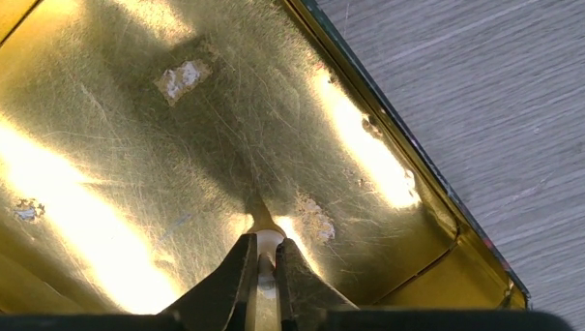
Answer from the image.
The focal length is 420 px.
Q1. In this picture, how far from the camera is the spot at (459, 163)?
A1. 16.7 centimetres

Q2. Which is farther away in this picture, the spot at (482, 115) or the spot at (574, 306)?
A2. The spot at (574, 306)

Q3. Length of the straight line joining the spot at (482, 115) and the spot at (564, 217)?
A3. 6.1 centimetres

